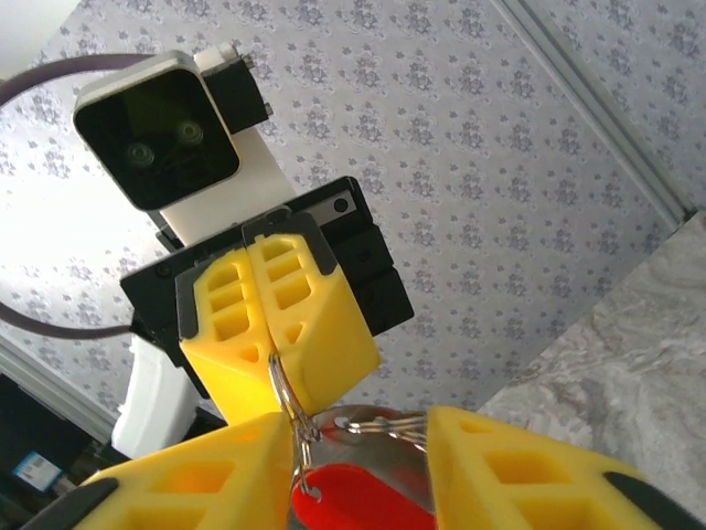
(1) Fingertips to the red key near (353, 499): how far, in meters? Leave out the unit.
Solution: 0.020
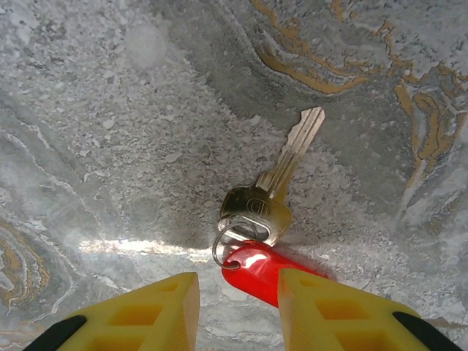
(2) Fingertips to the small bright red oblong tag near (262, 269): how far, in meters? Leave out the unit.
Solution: 0.015
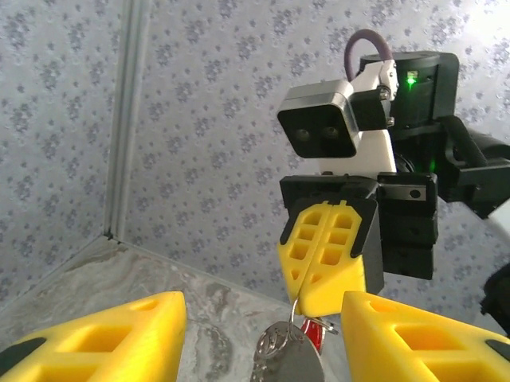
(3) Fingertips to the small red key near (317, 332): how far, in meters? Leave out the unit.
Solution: 0.092
